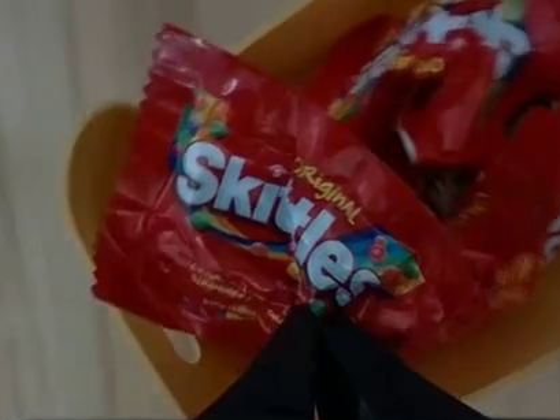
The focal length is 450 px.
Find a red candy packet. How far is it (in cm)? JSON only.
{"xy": [266, 220], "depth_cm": 10.2}
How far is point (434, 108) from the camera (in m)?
0.101
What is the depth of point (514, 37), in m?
0.100
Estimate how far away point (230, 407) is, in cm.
6.1
